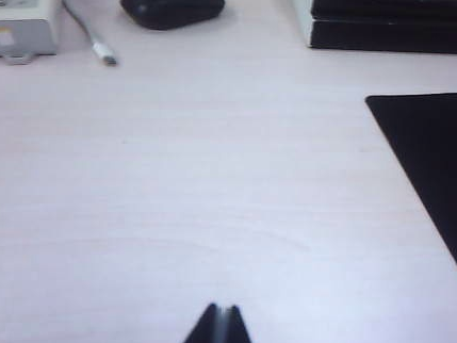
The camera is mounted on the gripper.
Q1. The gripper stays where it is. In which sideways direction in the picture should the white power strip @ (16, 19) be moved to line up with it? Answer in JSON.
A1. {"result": "right"}

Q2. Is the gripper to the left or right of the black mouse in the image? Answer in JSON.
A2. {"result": "right"}

